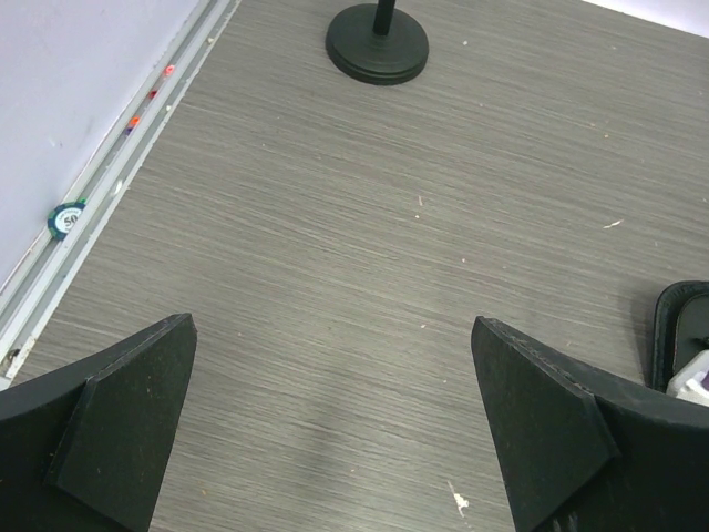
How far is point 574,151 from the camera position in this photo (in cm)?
48.5

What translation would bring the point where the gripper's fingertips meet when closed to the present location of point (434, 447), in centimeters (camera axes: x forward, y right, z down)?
(19.4, 6.5, 11.1)

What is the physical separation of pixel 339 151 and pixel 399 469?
276 mm

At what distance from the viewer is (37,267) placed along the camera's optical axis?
0.399m

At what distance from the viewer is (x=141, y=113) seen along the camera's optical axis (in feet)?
1.506

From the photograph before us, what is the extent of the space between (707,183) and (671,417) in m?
0.537

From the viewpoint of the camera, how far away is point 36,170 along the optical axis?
0.388m

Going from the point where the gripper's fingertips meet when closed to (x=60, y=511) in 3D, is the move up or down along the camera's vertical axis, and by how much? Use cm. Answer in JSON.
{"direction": "down", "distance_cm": 2.2}

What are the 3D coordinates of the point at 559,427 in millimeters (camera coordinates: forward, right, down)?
(92, 39, 31)

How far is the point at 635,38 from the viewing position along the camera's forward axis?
58.1cm

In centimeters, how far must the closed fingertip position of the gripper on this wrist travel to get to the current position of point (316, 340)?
21.9

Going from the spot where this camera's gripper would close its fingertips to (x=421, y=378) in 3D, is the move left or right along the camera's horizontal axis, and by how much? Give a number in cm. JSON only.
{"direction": "right", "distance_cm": 5.8}

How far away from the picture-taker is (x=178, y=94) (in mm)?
451

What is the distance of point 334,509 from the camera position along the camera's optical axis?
0.316 metres

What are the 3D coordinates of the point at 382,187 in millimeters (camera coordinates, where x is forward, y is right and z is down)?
(433, 25, -70)

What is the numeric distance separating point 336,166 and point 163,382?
33.9 centimetres

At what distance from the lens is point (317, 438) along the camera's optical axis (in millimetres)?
334

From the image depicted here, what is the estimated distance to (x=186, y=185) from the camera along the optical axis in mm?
407

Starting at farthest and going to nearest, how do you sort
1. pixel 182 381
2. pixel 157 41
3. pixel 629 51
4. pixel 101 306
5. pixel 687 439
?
pixel 629 51
pixel 157 41
pixel 101 306
pixel 182 381
pixel 687 439

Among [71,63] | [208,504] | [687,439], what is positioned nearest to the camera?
[687,439]

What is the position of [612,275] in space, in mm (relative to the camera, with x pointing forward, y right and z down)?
(427, 227, 8)

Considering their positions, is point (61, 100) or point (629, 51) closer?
point (61, 100)

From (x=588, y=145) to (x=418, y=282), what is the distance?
0.249m

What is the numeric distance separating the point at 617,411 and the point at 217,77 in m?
0.475

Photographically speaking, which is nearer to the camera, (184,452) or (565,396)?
(565,396)

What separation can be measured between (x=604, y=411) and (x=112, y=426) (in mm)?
90

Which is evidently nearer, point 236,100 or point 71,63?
point 71,63
